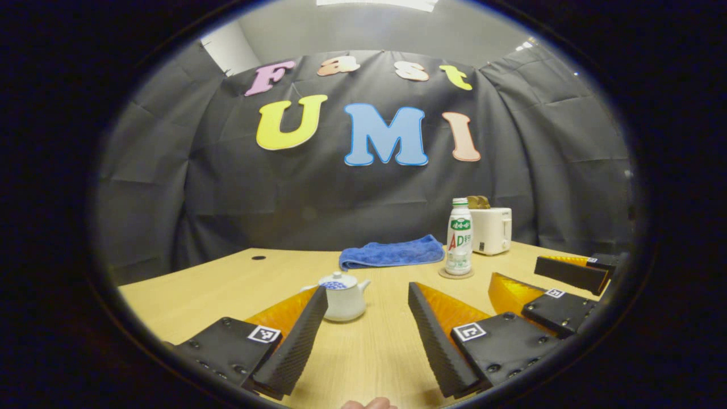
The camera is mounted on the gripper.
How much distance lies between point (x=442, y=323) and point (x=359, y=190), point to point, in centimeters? Approx. 69.3cm.
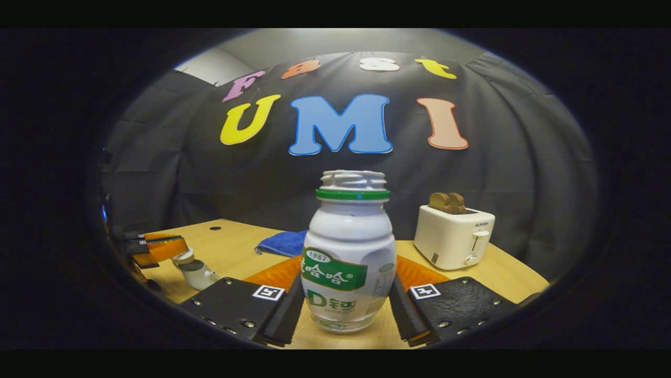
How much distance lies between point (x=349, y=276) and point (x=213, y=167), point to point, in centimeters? Approx. 89.0cm.
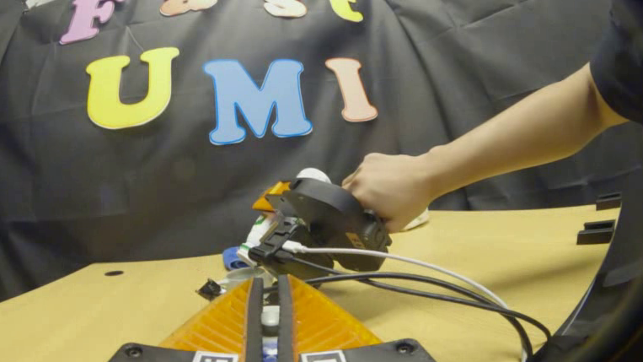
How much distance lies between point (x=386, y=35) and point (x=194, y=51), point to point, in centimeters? Approx. 86.8cm.
